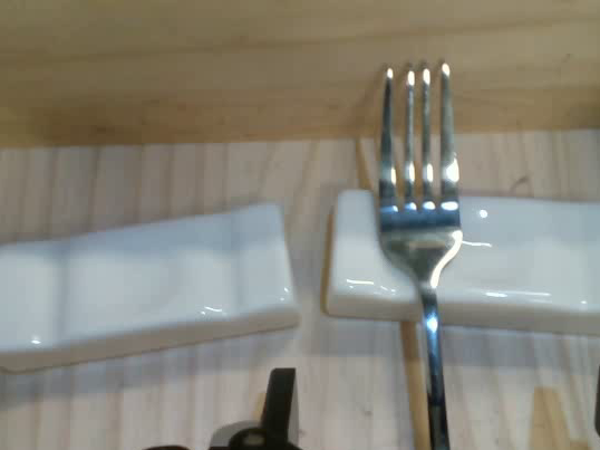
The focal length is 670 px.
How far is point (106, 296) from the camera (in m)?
0.23
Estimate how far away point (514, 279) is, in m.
0.22
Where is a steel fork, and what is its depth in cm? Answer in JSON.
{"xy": [421, 226], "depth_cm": 22.3}
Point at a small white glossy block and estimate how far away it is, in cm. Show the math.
Position in the image: (135, 289)
Opposite edges: (125, 228), (144, 350)
Span in pixels = √((144 - 125)² + (350 - 228)²) = 123 px
Real span ≈ 4.4 cm
Distance from the camera = focal length × real span / span in pixels = 670 × 4.4 / 123 = 24.0 cm
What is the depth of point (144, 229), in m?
0.24
